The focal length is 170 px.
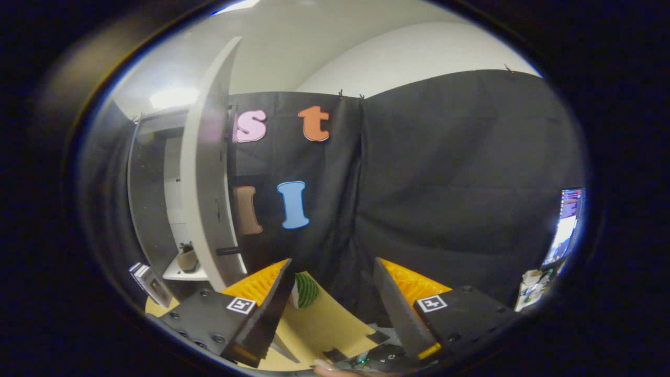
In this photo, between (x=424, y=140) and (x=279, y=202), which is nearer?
(x=424, y=140)

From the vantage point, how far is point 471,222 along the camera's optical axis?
570mm

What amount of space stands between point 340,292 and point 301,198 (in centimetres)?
95.4

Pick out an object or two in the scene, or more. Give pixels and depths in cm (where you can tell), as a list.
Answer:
- small tan shoe [187,258]
- flat tan cardboard sheet [319,327]
- black cloth wall [445,183]: 66.8 cm
- small dark box [151,285]
- tall pale shoe cabinet [157,199]
- bright screen [566,225]

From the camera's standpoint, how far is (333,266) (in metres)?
1.13

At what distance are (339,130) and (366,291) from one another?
1.31m

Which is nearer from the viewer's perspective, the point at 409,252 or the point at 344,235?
the point at 409,252

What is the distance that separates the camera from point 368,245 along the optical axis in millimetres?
1023

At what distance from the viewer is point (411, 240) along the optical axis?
2.671ft

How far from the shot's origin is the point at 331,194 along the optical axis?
1.00 metres

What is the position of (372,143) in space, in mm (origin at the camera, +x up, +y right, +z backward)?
(354, 194, -972)

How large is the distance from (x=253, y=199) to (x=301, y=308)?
2.258 ft

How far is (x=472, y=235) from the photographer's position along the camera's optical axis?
1.843ft

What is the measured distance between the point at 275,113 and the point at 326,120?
315 millimetres

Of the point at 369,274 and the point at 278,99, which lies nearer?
the point at 278,99

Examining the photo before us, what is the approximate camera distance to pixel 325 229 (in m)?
1.02

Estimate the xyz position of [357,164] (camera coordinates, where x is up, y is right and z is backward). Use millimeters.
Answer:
(219, 109, -1031)

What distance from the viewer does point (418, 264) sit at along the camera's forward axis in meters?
0.77
